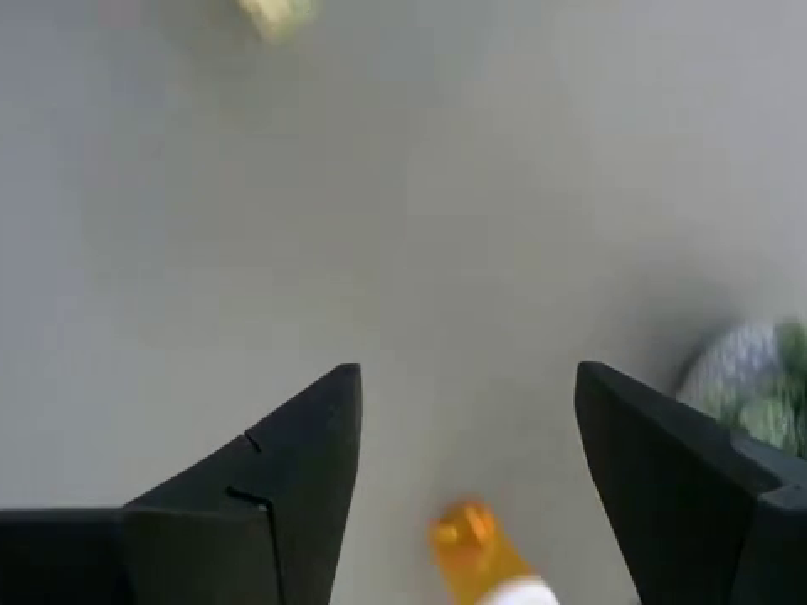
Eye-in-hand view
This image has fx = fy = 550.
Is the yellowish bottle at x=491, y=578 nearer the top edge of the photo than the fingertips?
No.

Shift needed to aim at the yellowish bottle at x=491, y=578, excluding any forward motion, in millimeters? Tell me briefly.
18 millimetres right and 155 millimetres down to line up with the yellowish bottle at x=491, y=578.

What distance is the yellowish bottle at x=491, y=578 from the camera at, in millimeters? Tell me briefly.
I'd estimate 253 millimetres.

